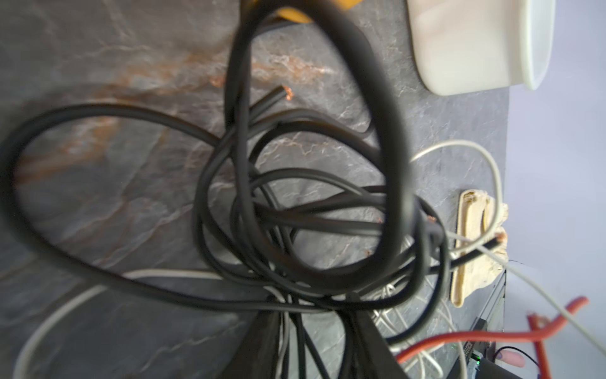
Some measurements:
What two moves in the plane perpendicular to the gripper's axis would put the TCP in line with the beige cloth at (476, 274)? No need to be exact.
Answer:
24 centimetres right, then 15 centimetres down
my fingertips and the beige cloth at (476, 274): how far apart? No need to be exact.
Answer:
about 32 centimetres
